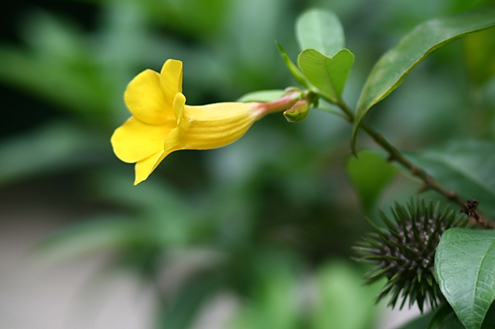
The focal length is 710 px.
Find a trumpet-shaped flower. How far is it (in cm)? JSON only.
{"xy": [176, 120], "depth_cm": 25.5}
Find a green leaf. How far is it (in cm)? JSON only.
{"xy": [370, 175], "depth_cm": 31.0}
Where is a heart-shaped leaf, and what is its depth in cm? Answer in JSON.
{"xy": [326, 71], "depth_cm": 24.7}
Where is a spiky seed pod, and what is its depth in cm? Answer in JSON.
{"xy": [407, 252], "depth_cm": 24.3}
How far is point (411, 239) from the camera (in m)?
0.248
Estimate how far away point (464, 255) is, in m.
0.214
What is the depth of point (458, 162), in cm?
29.4
